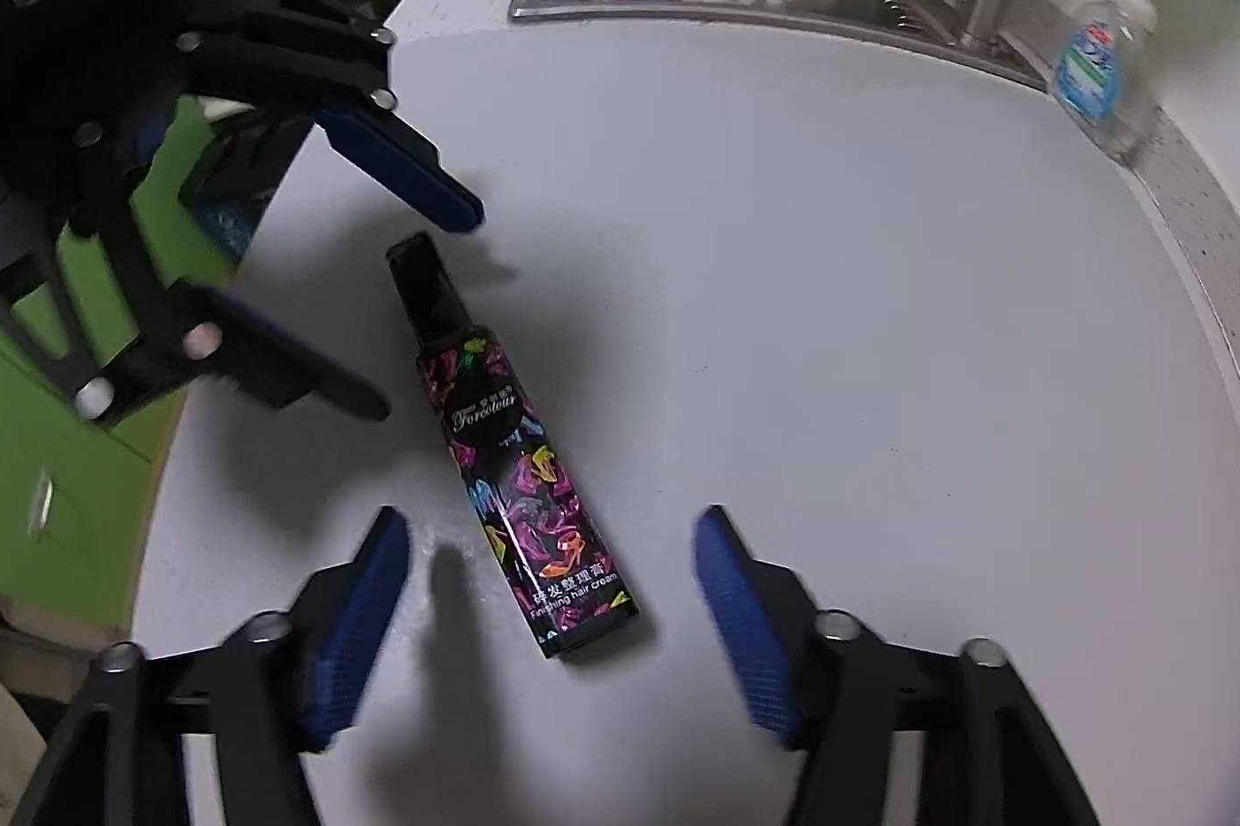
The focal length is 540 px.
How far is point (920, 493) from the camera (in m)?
0.12
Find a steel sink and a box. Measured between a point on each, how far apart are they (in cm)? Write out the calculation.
Steel sink: pixel (726, 11), depth ≈ 25.3 cm
Box: pixel (527, 493), depth ≈ 11.8 cm
Difference in the image plane ≈ 26.8 cm
Depth difference = 25.3 - 11.8 = 13.5 cm
Distance = sqrt(difference in the image plane^2 + depth difference^2) = sqrt(26.8^2 + 13.5^2) = 30.0 cm
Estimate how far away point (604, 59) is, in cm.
23.7
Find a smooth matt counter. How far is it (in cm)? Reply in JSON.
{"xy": [858, 360], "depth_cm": 14.6}
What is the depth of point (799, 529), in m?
0.12
